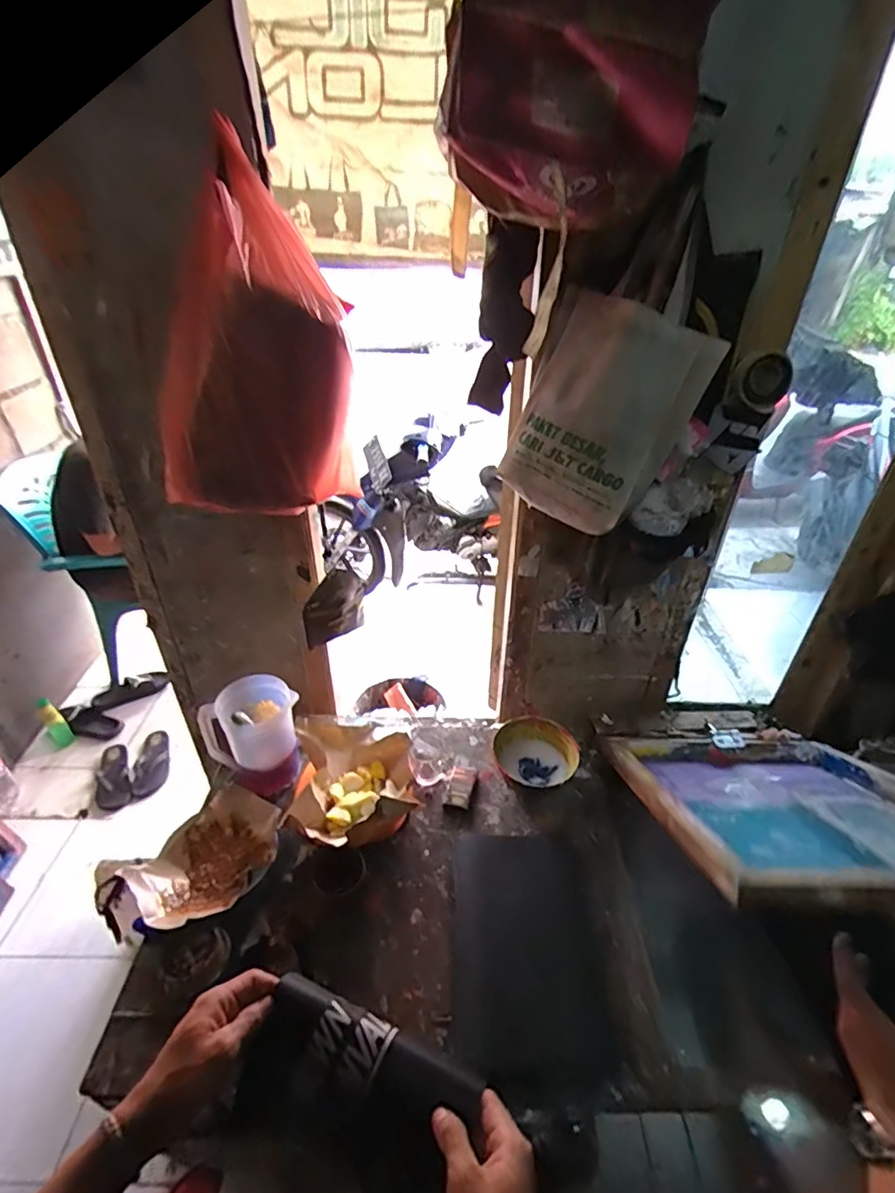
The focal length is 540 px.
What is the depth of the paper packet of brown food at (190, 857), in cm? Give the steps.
Endpoints: (129, 928), (280, 808)
Physical size: about 33.3 cm
Size in the image = sqrt((280 - 129)^2 + (928 - 808)^2) = 193 px
Distance = focal length * physical size / size in the image = 540 * 33.3 / 193 = 93.2 cm
